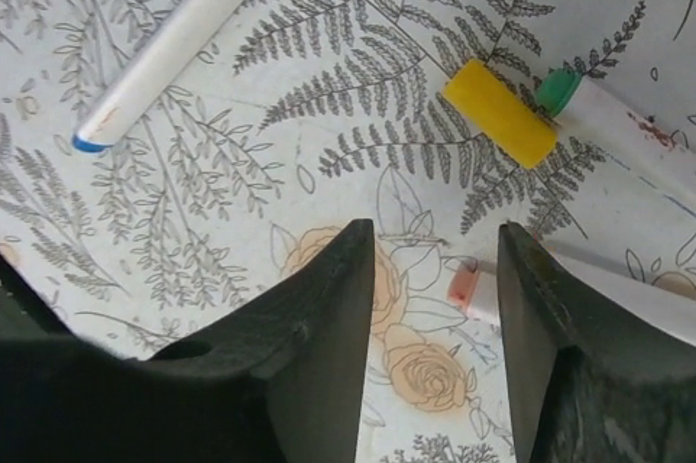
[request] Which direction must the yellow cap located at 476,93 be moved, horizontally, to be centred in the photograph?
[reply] left
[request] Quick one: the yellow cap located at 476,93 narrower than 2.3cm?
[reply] yes
